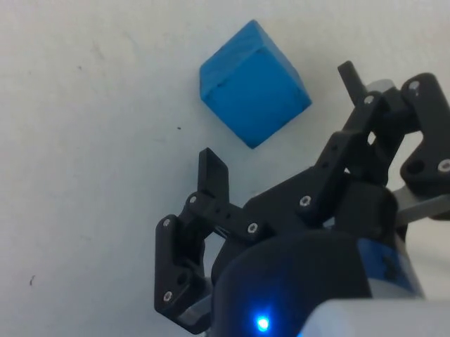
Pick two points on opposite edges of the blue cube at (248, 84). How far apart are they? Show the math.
True size ≈ 6.6 cm
Edge pixels: (220, 49), (282, 126)
Apparent size = √((282 − 220)² + (126 − 49)²) = 99 px
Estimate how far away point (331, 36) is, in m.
0.29
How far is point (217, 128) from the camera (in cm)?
32.1
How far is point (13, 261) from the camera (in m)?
0.39
